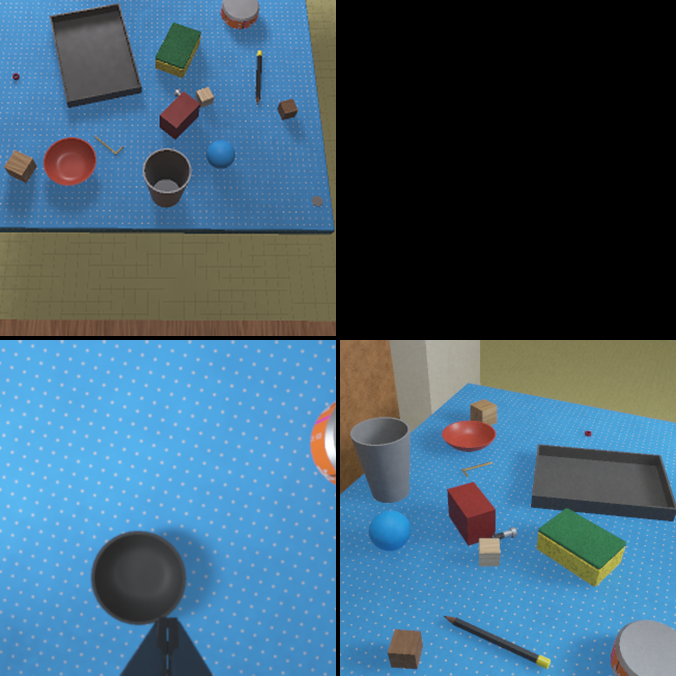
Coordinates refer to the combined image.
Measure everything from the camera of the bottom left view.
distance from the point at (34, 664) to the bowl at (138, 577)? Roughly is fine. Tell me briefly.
Approximately 134 mm.
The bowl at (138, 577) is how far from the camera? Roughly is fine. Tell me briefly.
Estimated at 284 mm.
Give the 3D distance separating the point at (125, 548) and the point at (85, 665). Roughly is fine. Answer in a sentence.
That's roughly 123 mm.
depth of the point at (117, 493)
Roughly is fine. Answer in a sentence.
The camera is 285 mm from the point at (117, 493).
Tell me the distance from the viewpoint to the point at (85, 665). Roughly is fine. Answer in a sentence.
I'd say 293 mm.
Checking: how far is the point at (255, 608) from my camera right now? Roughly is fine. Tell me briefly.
Depth: 289 mm.
